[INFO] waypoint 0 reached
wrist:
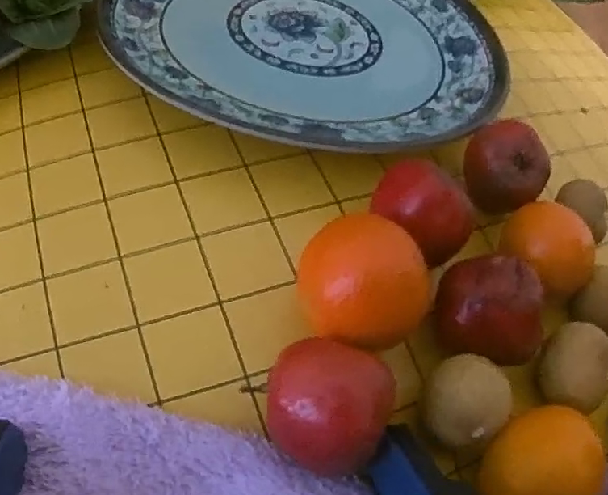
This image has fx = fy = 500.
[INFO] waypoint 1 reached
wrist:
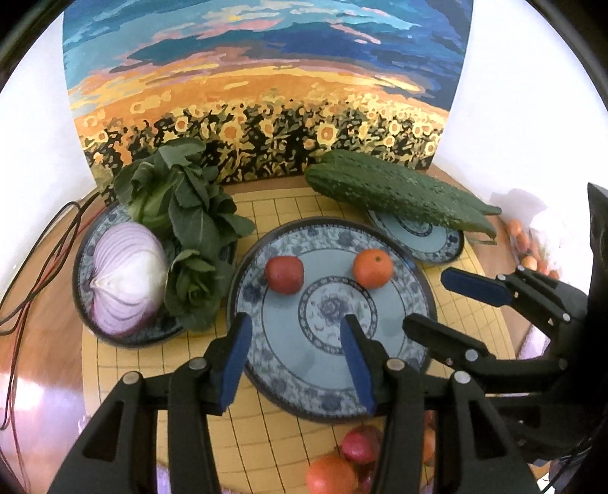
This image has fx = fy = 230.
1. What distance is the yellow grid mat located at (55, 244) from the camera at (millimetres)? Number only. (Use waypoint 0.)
135
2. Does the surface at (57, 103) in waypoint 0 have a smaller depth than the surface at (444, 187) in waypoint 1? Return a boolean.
True
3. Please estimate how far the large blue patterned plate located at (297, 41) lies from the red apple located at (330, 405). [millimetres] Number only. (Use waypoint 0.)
155
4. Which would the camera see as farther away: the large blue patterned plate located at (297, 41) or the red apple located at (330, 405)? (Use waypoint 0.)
large blue patterned plate
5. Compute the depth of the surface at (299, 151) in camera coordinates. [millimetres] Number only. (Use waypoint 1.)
252
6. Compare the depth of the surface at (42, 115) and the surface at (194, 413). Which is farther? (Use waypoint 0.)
surface at (42, 115)
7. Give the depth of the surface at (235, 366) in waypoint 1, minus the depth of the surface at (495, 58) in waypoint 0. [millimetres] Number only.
-109
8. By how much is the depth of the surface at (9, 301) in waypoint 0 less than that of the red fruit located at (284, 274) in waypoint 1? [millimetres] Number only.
43
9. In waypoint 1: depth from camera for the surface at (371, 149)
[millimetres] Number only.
279
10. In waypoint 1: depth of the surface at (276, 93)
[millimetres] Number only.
190
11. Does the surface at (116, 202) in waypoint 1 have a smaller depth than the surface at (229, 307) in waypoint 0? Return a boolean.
False
